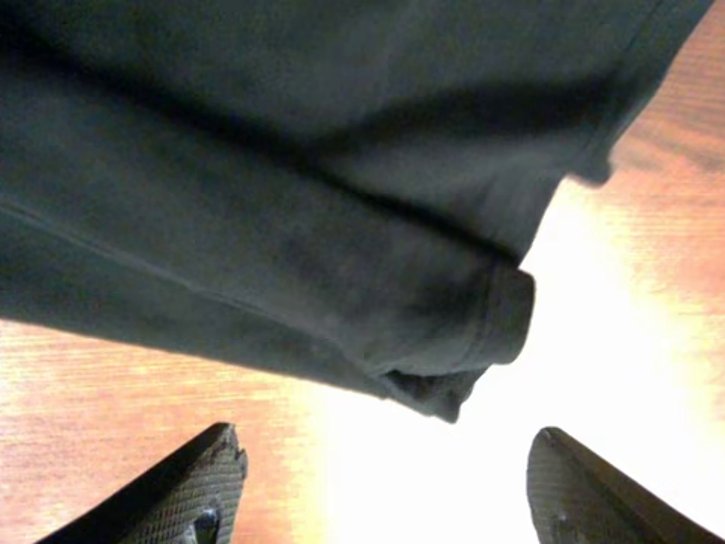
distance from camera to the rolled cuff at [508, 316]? 185 mm
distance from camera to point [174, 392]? 212 mm
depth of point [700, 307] 242 mm
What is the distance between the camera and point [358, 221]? 183 mm
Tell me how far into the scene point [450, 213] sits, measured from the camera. 193 mm
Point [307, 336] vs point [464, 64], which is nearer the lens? point [464, 64]
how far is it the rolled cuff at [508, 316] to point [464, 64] 94 mm
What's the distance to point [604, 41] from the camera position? 176 mm
